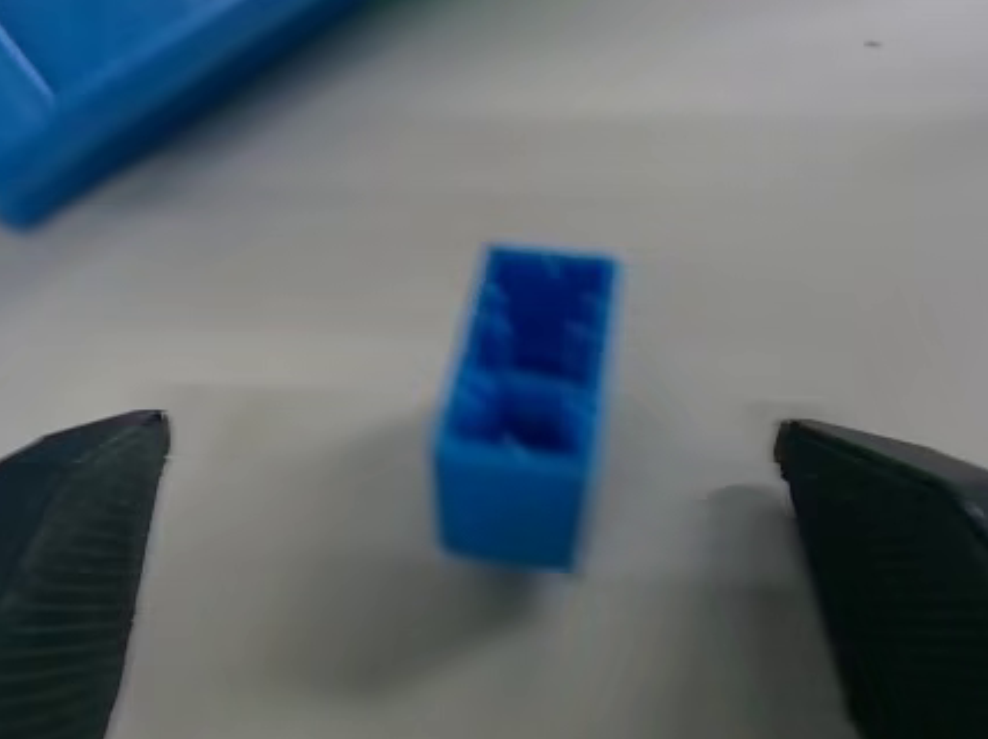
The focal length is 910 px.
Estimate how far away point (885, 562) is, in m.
0.080
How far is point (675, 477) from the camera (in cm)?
11.4
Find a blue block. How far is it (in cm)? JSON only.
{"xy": [537, 436], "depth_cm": 9.9}
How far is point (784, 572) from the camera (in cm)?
10.3
